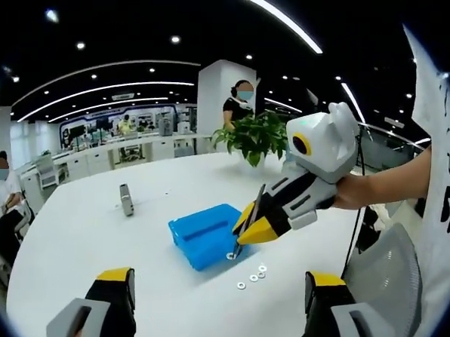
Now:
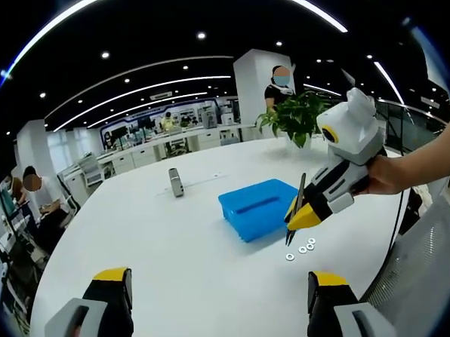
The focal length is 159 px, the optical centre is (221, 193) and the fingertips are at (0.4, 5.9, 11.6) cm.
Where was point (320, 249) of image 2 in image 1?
[272, 277]
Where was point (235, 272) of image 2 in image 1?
[188, 302]
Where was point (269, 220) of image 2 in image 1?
[219, 246]
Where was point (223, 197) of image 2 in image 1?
[173, 223]
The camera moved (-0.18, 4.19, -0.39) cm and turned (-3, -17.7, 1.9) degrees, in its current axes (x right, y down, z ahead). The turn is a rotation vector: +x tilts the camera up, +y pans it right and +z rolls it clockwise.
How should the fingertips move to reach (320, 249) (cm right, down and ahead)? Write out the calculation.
Same point in image 1: (272, 277)
Lens distortion: large, but it mostly cancels out here
With the camera's turn undone = (272, 277) rotated by (3, 17.7, -1.9) degrees = (335, 277)
Parallax in y = 277 - 249 = 28 px
Pixels from centre = 277 - 193 = 84 px
Depth = (focal length * move down - pixels from centre * move ahead) / parallax = (159 * 4.19 - 84 * (-0.39)) / 28 = (666.21 - (-32.76)) / 28 = 698.97 / 28 = 25.0 cm
Right of the camera ≈ 19.0 cm
Down from the camera ≈ 10.7 cm
Offset = (right, down, depth) - fingertips = (19.0, 10.7, 25.0) - (0.4, 5.9, 11.6) = (18.6, 4.8, 13.4) cm
Would closing now pinch that exact spot? no
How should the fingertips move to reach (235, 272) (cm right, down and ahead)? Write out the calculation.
Same point in image 1: (188, 302)
Lens distortion: too large to triangulate
Estimated depth ≈ 23.8 cm
Right of the camera ≈ 2.3 cm
Down from the camera ≈ 12.9 cm
Offset = (right, down, depth) - fingertips = (2.3, 12.9, 23.8) - (0.4, 5.9, 11.6) = (1.9, 7.0, 12.2) cm
Would closing now pinch that exact spot? no
